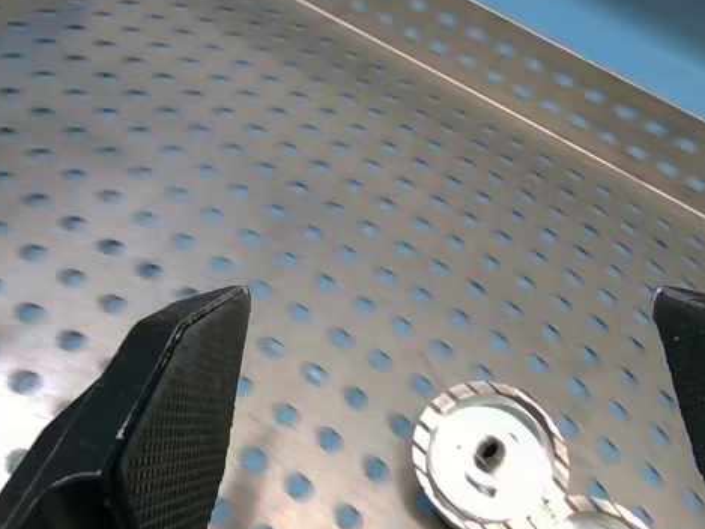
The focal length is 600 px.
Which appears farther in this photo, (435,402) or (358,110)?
(358,110)

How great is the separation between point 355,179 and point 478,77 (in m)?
0.092

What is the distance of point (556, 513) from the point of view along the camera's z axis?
0.464ft

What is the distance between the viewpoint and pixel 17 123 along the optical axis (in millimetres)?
205

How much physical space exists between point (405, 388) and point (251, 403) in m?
0.045

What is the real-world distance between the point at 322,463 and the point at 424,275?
7.4cm

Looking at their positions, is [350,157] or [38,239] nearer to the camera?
[38,239]

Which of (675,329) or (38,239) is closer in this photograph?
(675,329)

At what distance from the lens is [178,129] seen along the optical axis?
21.9 centimetres

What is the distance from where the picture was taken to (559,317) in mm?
202

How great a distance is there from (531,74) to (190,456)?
0.772ft

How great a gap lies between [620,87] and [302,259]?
0.156 meters

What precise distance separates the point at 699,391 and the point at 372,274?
0.124 metres

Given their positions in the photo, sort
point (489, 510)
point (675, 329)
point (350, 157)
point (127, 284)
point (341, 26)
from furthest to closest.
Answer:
point (341, 26), point (350, 157), point (127, 284), point (489, 510), point (675, 329)

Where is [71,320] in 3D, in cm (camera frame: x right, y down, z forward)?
(-7.8, 1.6, 16.7)

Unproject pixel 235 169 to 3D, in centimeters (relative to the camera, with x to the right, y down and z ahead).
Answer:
(-4.2, -3.4, 21.4)

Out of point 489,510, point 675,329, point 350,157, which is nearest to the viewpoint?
point 675,329

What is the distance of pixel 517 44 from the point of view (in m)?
0.253

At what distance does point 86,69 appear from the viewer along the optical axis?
0.745 ft

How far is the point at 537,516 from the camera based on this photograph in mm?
143

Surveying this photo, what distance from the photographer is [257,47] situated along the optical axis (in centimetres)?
25.9

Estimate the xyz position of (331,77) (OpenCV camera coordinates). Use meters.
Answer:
(-0.009, -0.082, 0.257)

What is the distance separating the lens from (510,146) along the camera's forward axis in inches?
10.01
